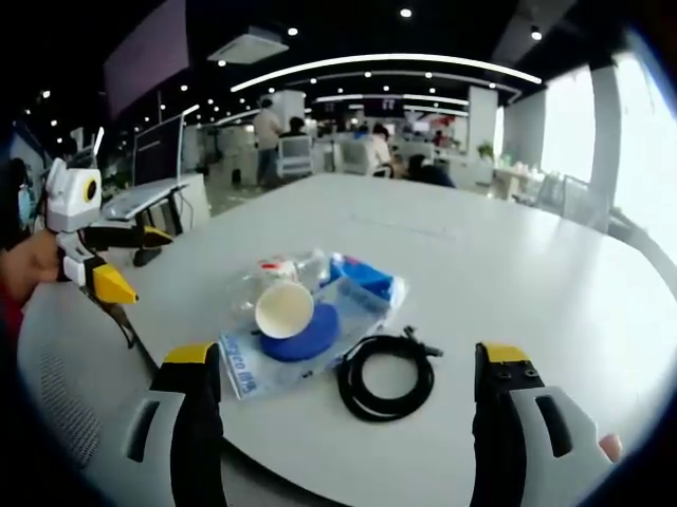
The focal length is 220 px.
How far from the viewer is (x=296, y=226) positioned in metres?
0.590

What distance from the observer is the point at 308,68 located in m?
3.649

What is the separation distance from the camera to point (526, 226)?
612 millimetres

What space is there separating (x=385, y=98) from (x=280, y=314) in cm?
340.4

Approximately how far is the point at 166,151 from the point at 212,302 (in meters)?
0.609

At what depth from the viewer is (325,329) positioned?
0.871 ft

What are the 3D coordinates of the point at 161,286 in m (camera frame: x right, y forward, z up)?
(-0.375, 0.346, -0.078)

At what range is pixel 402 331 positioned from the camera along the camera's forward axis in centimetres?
28.1

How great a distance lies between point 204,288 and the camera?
35.3cm

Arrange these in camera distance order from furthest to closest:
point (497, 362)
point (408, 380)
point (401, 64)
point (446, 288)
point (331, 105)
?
point (401, 64), point (331, 105), point (446, 288), point (408, 380), point (497, 362)

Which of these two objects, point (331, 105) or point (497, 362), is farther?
point (331, 105)

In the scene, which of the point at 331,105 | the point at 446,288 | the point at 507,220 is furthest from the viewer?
the point at 331,105

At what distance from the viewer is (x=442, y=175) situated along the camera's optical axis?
2.345 m

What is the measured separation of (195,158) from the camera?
4155 mm

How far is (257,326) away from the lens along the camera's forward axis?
0.275m

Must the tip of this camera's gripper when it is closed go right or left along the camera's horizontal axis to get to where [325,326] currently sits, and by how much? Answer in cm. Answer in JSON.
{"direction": "left", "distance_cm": 3.3}

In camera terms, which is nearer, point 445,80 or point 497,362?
point 497,362

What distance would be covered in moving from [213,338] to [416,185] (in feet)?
3.409

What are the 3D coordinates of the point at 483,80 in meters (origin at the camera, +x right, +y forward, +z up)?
(3.195, 3.213, 3.827)

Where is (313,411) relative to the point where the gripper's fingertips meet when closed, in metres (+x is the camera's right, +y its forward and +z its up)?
(-0.041, 0.056, -0.111)

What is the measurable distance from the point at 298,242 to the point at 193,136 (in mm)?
5592

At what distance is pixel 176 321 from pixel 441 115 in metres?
5.844

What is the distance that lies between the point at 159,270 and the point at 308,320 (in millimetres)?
413

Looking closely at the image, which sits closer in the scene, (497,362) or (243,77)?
(497,362)

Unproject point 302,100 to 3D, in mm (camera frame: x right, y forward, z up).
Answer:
(-1010, 4595, 3667)

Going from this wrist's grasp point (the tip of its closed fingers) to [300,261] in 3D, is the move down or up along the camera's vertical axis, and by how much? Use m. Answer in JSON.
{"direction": "up", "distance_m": 0.035}

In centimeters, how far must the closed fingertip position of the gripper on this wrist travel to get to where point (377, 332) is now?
16.6
